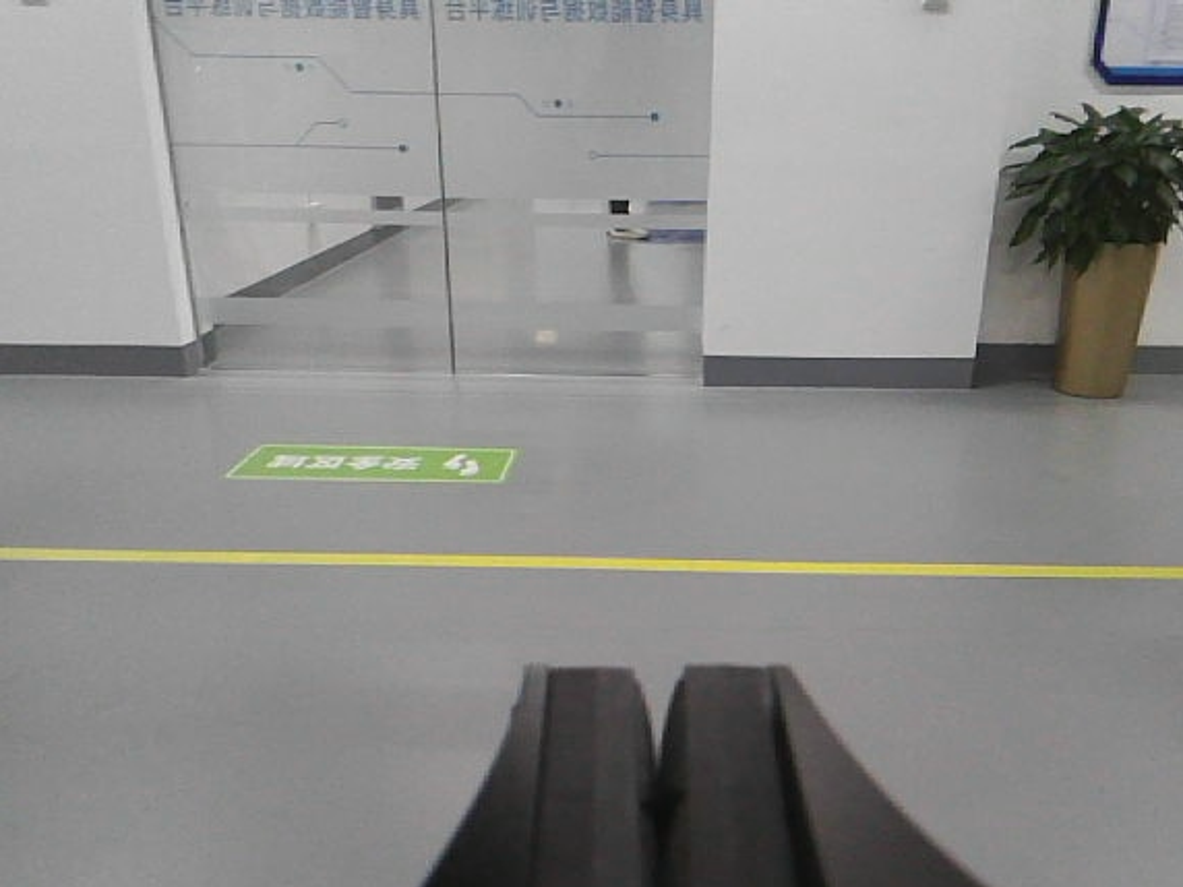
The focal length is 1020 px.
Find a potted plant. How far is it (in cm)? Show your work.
Pixel: (1109, 185)
Edge pixels: (1059, 333), (1139, 109)
Apparent size = √((1139 − 1059)² + (333 − 109)²) = 238 px
True size ≈ 76.1 cm
Distance = focal length × true size ÷ apparent size = 1020 × 76.1 ÷ 238 = 326.1 cm
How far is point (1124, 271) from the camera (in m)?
3.430
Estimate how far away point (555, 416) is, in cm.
330.7
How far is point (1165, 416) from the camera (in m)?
3.341
